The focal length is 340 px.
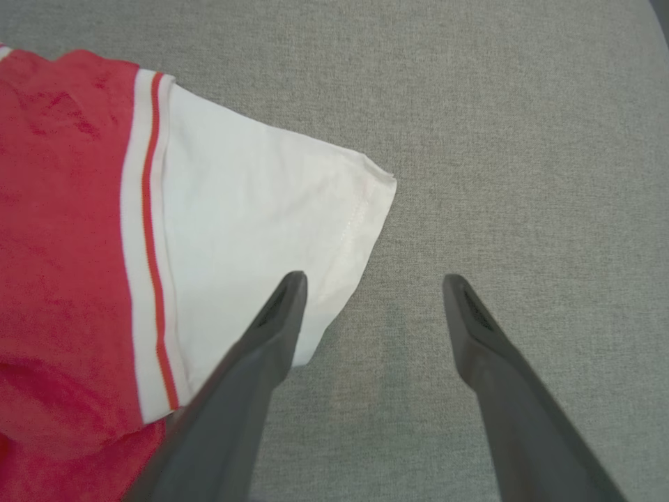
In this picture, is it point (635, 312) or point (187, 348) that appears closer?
point (187, 348)

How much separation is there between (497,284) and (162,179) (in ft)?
0.58

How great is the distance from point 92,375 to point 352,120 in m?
0.17

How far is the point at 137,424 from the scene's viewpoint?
0.14 metres

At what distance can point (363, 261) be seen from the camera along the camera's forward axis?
0.563 feet

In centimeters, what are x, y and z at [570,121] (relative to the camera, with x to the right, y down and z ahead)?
(14.7, -8.1, 19.9)

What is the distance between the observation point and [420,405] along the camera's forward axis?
0.17 m

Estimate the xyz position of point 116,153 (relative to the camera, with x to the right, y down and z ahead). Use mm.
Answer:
(-100, -45, 163)

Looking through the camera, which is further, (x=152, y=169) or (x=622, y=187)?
(x=622, y=187)

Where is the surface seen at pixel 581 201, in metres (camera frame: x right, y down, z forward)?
(0.147, -0.029, 0.190)

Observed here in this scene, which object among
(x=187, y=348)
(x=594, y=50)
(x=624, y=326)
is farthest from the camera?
(x=594, y=50)

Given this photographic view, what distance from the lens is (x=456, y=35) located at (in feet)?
0.66

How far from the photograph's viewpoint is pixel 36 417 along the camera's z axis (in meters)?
0.13

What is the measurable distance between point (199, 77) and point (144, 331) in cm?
13.1

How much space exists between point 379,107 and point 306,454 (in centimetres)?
18.0

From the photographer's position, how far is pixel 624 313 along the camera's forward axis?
7.21 inches

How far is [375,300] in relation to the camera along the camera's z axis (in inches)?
6.70

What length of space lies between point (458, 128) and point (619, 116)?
0.12 meters

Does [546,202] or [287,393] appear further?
[546,202]

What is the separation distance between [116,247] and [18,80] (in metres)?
0.10

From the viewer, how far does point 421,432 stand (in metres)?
0.17

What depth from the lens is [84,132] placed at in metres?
0.16

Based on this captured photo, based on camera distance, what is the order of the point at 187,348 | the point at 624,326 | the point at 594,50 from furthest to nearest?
the point at 594,50, the point at 624,326, the point at 187,348
